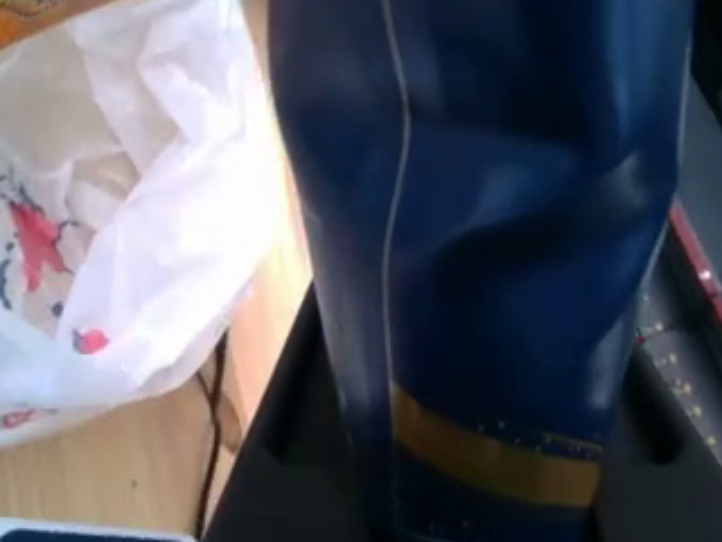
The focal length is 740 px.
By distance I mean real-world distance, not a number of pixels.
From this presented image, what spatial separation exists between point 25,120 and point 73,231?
0.205ft

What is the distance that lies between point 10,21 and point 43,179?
12.5cm

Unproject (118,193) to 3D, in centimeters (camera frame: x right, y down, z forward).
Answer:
(-13.7, -4.4, 42.0)

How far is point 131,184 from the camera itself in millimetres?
424

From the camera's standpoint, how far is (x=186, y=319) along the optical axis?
0.365 metres

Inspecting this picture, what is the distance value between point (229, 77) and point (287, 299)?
0.688 ft

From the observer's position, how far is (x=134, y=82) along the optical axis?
42.0 centimetres

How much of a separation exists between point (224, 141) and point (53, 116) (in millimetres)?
95

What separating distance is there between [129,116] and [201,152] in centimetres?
5.2

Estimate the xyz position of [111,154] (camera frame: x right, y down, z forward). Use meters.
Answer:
(-0.142, -0.066, 0.424)

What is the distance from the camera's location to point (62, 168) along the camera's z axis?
40.6 centimetres

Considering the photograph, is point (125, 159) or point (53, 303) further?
point (125, 159)

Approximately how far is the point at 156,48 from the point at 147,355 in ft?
0.593

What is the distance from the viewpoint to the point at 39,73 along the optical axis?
0.409 m

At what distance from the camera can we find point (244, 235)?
1.332 feet

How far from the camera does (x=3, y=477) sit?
29.3cm

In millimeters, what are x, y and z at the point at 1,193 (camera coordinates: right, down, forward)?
(-174, -37, 360)

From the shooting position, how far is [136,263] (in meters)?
0.384

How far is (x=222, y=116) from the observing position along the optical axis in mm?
411
